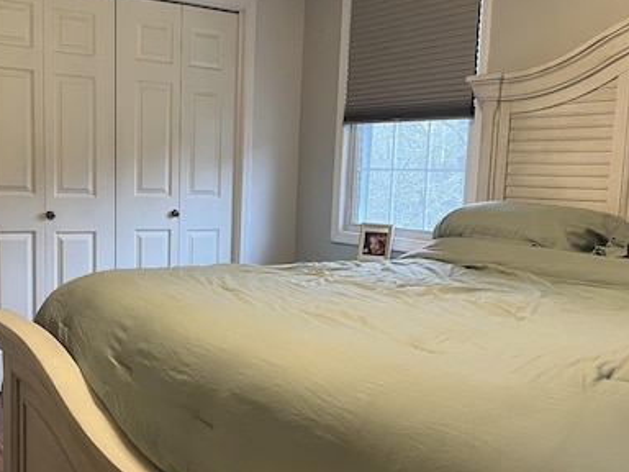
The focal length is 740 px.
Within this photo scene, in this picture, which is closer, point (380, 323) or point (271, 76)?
point (380, 323)

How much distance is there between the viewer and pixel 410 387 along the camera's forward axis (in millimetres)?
1100

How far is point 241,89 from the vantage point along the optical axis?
437cm

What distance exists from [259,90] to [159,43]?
0.68m

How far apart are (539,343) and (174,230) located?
10.0ft

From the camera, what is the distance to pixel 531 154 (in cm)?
326

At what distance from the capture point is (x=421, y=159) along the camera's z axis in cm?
398

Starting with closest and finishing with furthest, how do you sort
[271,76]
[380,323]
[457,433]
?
[457,433] → [380,323] → [271,76]

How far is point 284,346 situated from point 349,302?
509 millimetres

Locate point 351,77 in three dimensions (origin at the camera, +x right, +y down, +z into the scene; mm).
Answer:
(198, -879, 4227)

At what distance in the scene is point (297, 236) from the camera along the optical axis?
15.4 ft

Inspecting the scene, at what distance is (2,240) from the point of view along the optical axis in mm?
3580

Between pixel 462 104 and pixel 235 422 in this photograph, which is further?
pixel 462 104

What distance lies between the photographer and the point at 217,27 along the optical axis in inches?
168

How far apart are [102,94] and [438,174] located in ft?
5.91

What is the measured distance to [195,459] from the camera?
133cm

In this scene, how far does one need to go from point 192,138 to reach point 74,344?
99.0 inches

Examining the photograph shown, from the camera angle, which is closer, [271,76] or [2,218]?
[2,218]

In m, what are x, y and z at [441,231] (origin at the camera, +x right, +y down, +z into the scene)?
(0.50, -0.01, 3.02)

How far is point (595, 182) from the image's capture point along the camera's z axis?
3024 mm

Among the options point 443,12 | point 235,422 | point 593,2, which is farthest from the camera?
point 443,12

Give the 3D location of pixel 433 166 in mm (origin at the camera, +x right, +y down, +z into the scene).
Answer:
(605, -355, 3921)

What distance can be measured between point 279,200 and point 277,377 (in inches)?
134
